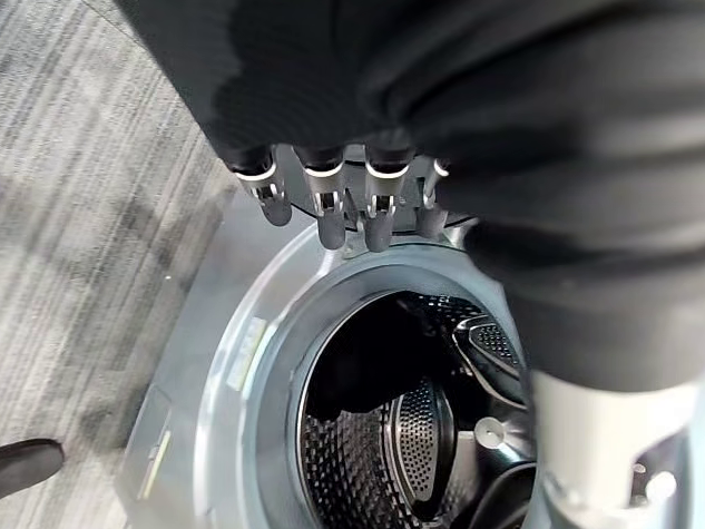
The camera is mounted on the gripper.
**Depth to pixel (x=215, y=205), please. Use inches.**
The camera is separated from pixel (x=215, y=205) by 21.9 in.

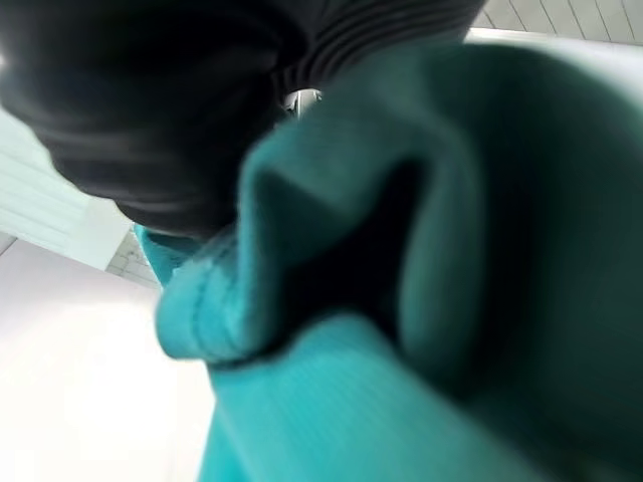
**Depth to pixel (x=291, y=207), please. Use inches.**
The camera is separated from pixel (x=291, y=207) by 1.7 in.

